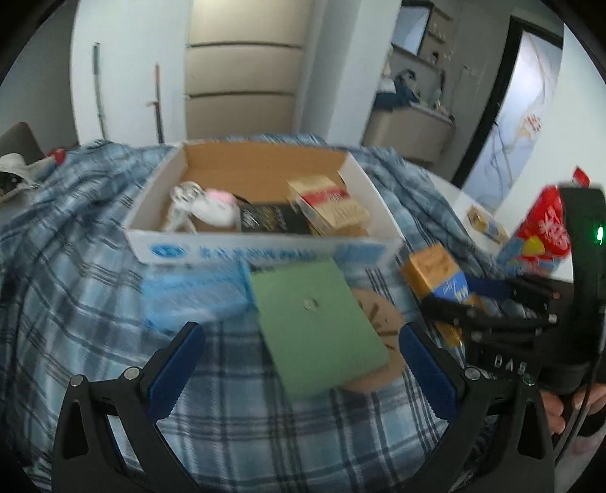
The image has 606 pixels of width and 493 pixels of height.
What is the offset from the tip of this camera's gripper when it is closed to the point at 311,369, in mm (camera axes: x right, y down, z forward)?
(5, 32, -5)

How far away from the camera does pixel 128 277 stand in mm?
158

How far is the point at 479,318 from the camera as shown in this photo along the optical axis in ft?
0.364

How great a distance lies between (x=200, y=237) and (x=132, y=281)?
0.076 metres

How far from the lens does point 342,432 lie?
0.117m

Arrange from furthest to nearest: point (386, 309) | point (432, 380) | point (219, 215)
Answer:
point (219, 215)
point (386, 309)
point (432, 380)

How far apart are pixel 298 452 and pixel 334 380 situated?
55 mm

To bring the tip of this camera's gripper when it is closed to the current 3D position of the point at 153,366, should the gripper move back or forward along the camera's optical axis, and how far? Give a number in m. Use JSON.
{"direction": "back", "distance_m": 0.066}

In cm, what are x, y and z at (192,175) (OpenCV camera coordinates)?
(-14.8, -10.8, 27.6)

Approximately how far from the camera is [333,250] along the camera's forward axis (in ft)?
0.619

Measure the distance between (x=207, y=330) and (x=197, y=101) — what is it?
1.056m

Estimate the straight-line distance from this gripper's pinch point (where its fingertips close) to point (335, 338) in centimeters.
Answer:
2.9

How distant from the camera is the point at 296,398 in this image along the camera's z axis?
0.370 feet

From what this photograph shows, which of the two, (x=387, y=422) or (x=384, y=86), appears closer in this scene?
(x=387, y=422)

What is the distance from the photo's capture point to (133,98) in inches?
36.37

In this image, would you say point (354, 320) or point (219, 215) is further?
point (219, 215)

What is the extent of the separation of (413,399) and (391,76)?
200.7 cm

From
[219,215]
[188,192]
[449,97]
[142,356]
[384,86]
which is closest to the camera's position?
[142,356]

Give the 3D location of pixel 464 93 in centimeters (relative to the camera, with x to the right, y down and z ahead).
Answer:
(135.4, -136.3, 123.4)

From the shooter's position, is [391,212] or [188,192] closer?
[188,192]

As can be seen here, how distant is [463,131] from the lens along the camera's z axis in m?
1.398

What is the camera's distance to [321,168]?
0.323 metres

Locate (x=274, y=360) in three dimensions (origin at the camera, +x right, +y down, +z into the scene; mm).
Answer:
(-17, 62, 128)

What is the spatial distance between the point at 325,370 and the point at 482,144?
207.9cm

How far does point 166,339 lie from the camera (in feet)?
0.445

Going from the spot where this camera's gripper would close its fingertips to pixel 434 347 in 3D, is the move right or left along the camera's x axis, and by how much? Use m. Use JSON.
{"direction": "right", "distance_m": 0.054}

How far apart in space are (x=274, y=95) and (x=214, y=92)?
0.910 ft
